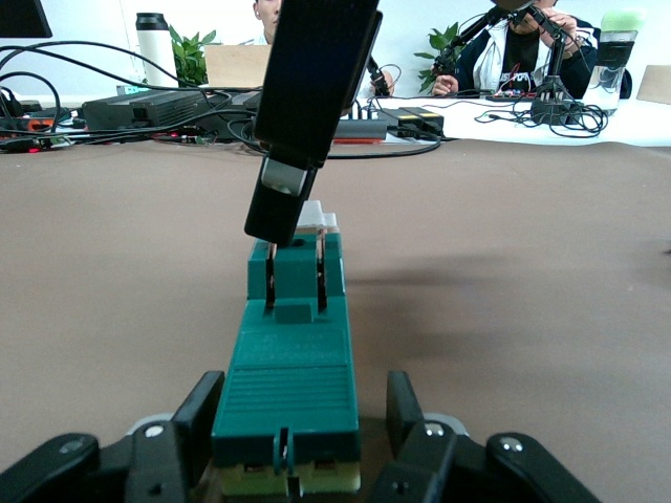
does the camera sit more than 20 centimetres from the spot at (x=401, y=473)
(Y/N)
N.
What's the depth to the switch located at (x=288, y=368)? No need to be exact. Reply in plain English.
The distance between the lens and the switch located at (x=288, y=368) is 14 centimetres.
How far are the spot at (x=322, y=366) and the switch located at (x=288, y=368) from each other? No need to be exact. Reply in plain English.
The spot at (x=322, y=366) and the switch located at (x=288, y=368) sit about 1 centimetre from each other.
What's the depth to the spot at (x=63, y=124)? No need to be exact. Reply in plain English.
From the lens, the spot at (x=63, y=124) is about 78 centimetres away.
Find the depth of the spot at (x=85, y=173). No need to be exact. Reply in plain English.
Along the camera's viewing axis, the spot at (x=85, y=173) is 47 centimetres out.
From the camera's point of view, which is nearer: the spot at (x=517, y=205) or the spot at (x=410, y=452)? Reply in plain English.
Of the spot at (x=517, y=205) and the spot at (x=410, y=452), the one in front from the camera's view is the spot at (x=410, y=452).
